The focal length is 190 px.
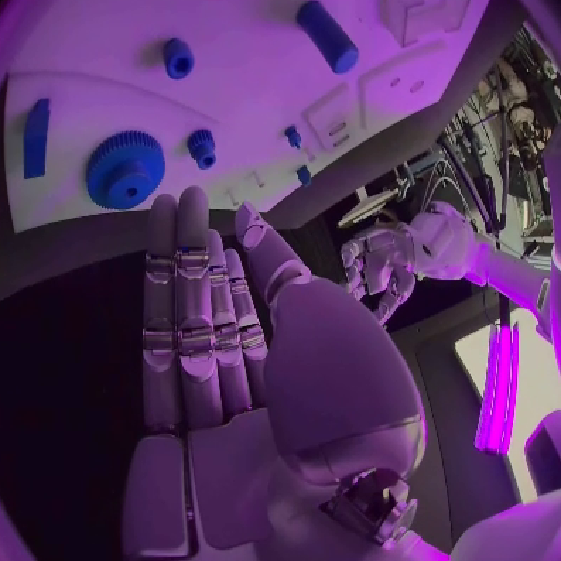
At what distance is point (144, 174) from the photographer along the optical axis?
0.353 ft

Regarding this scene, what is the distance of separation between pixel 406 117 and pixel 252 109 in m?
0.29

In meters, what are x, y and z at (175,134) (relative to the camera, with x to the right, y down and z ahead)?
(-0.078, -0.088, 0.115)

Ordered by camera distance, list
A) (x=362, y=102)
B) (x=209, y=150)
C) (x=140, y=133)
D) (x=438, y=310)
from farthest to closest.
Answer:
(x=438, y=310), (x=362, y=102), (x=209, y=150), (x=140, y=133)

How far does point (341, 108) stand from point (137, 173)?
199 mm

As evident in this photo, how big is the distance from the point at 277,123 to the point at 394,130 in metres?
0.27

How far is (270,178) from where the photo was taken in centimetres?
26.9

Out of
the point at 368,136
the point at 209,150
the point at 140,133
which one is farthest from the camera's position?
the point at 368,136

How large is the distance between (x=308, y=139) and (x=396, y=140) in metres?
0.28

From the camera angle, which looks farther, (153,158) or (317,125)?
(317,125)

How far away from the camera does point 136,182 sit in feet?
0.34

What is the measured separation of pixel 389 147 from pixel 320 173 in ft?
0.65

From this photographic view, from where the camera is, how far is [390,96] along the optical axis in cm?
17.0

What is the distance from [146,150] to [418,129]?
1.632ft

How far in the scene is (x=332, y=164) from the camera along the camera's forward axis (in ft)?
1.11

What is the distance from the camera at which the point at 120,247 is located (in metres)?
0.20

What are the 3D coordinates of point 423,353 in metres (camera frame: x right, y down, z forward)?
(2.046, 0.818, 2.179)

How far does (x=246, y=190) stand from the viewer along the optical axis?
0.26 metres

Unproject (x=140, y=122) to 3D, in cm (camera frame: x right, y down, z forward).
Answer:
(-8.9, -8.2, 8.8)

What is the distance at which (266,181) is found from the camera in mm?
269

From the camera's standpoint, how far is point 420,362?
2095 mm

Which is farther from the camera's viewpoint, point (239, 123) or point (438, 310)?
point (438, 310)

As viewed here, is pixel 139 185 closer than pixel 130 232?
Yes
